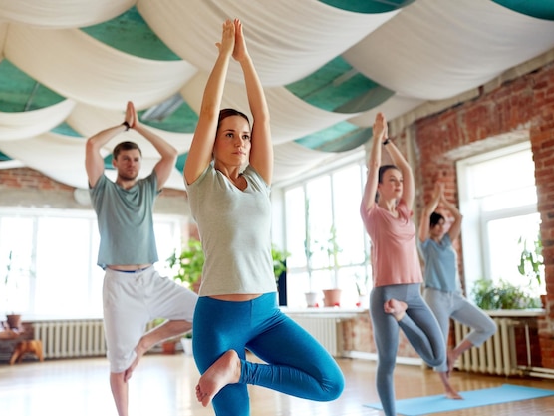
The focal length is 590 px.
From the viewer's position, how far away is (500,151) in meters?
6.09

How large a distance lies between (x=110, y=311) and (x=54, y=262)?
7134 mm

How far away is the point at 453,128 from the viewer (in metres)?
6.23

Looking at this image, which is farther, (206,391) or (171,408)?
(171,408)

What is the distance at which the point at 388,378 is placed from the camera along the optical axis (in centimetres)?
308

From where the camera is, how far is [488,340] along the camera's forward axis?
220 inches

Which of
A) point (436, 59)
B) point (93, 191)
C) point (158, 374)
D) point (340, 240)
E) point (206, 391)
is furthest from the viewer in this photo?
point (340, 240)

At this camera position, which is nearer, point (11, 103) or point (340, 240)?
point (11, 103)

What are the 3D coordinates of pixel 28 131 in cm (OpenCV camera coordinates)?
(-275, -85, 650)

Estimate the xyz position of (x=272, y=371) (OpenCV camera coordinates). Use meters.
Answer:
(-0.01, 0.52, 1.87)

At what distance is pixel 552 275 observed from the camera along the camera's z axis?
5.12 metres

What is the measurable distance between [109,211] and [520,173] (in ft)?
14.4

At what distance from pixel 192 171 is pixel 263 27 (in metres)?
2.38

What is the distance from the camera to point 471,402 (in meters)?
4.07

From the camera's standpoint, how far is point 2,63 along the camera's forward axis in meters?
5.91

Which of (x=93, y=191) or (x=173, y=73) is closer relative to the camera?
(x=93, y=191)

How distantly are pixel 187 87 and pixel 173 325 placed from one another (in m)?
3.17

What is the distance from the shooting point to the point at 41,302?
942 centimetres

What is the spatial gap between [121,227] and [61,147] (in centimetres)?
471

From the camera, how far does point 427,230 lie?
4440 millimetres

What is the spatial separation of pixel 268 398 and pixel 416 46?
3.01 meters

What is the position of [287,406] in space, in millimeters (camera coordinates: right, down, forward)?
(73, 1383, 4106)

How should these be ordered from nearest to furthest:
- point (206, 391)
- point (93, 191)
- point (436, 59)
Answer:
point (206, 391) → point (93, 191) → point (436, 59)
